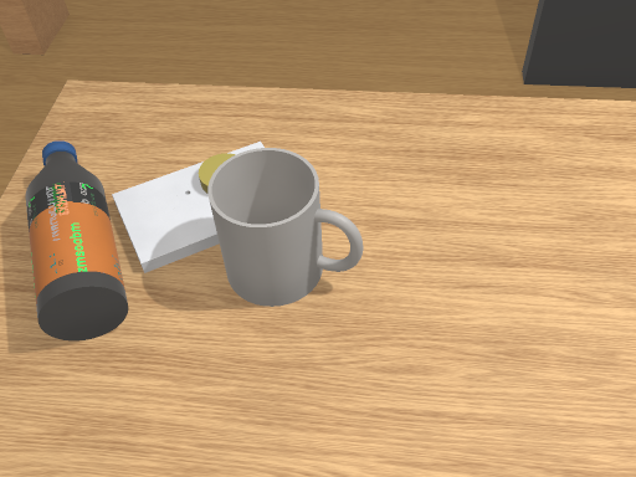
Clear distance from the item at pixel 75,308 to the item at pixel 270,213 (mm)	80
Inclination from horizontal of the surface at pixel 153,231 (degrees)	0
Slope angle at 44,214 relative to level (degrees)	23
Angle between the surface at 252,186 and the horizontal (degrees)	90
